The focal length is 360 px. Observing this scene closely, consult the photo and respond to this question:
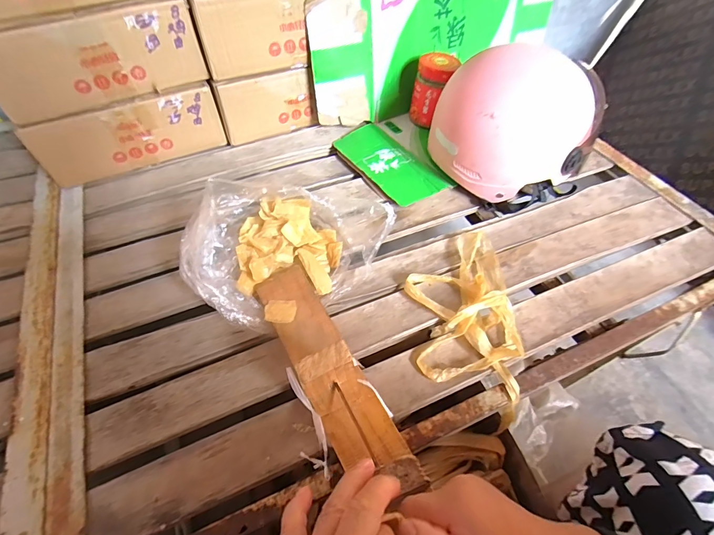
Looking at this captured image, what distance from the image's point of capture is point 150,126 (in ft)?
1.85

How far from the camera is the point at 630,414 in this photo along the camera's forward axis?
2.603 feet

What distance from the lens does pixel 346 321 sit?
1.421 feet

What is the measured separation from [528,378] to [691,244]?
0.36 m

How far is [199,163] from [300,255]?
0.29m

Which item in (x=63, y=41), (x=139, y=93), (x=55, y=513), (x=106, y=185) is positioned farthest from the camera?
(x=106, y=185)

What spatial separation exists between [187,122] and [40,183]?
0.848ft

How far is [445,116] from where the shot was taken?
20.83 inches

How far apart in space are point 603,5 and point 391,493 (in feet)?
5.05

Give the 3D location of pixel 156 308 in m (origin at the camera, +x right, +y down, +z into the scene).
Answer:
(-0.252, 0.051, 0.458)

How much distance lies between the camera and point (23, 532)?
1.030 ft

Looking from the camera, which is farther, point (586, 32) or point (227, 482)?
point (586, 32)

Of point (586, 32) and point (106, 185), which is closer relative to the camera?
point (106, 185)

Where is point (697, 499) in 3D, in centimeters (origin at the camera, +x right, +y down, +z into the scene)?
(26.0, 17.6, 27.7)

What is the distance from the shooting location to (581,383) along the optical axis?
81.8cm

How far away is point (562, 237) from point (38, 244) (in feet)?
2.41

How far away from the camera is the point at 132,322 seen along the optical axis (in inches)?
17.45

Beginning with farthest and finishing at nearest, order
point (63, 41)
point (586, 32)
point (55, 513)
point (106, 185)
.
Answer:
point (586, 32)
point (106, 185)
point (63, 41)
point (55, 513)

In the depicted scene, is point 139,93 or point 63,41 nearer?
point 63,41

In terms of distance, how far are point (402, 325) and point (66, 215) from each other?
519mm

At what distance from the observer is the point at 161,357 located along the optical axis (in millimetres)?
412

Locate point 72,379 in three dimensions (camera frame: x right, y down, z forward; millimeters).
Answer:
(-309, 122, 396)

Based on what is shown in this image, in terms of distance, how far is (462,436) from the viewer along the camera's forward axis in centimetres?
44.6
